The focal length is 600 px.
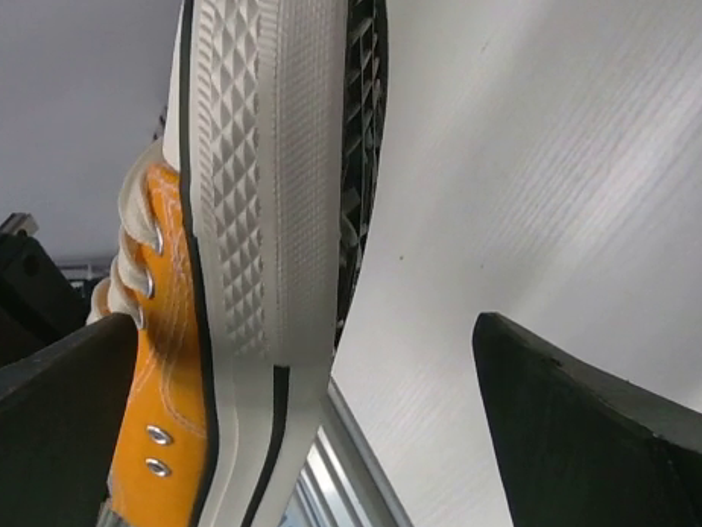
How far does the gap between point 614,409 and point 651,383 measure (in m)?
0.229

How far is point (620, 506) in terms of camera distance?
8.2 cm

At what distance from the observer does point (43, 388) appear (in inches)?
3.67

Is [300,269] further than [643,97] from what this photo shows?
No

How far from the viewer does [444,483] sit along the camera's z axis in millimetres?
397

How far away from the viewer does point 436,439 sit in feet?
1.314

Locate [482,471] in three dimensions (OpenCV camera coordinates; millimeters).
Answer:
(80, 127, 372)

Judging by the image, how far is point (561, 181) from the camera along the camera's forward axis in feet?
1.053

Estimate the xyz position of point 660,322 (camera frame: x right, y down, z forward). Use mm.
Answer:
(144, 27, 285)

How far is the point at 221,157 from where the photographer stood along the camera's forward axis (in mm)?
106

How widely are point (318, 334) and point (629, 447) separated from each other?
2.37 inches

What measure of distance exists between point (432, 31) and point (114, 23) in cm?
42.5

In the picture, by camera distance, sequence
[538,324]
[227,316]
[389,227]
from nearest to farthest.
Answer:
[227,316], [538,324], [389,227]

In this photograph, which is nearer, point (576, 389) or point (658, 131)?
point (576, 389)

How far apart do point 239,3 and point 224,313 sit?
59 mm

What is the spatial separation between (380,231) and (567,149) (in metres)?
0.156

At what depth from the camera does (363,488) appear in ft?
1.522

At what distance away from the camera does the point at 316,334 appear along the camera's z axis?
4.74 inches

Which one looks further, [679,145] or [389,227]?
[389,227]

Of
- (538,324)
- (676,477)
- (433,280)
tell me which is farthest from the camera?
(433,280)

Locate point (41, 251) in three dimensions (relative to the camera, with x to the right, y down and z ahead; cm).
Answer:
(-12.6, -0.5, 23.5)

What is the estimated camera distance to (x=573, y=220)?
1.038 feet

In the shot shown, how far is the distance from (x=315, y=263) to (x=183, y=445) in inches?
2.64
